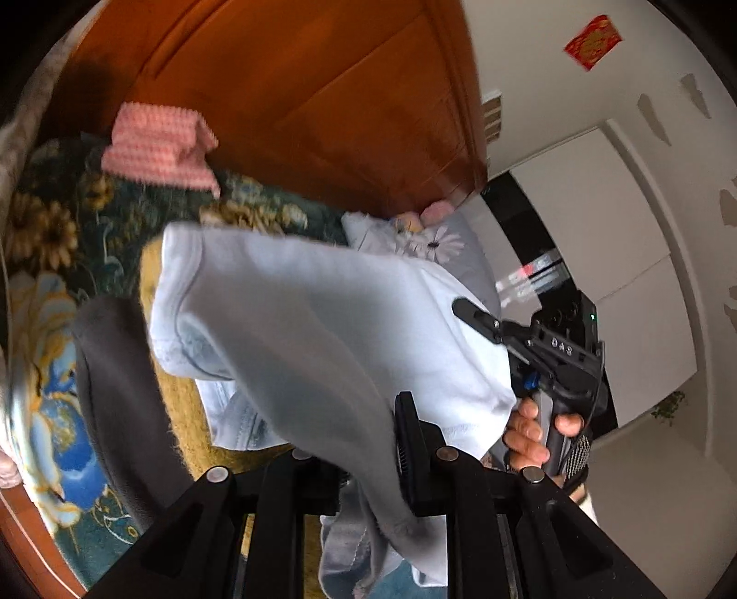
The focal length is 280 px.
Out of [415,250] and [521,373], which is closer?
[521,373]

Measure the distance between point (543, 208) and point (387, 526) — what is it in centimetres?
206.2

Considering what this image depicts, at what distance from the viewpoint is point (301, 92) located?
37.0 cm

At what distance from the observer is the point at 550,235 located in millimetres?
1572

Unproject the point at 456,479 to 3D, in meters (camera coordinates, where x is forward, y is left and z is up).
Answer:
(0.069, -0.023, -0.044)

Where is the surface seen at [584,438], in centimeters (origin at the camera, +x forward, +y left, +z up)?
(18.3, -18.6, -10.1)

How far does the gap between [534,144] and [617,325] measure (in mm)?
1341

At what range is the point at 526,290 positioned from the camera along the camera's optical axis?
1683mm

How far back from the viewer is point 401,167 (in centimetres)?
82.3

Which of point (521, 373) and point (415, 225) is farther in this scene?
point (415, 225)

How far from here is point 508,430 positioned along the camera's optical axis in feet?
0.716

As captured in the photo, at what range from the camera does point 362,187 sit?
0.820m

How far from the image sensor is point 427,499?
68 mm

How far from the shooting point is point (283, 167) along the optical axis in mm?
552

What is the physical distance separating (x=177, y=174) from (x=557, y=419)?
551 millimetres

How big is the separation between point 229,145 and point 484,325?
0.536 metres

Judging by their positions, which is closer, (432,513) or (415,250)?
(432,513)
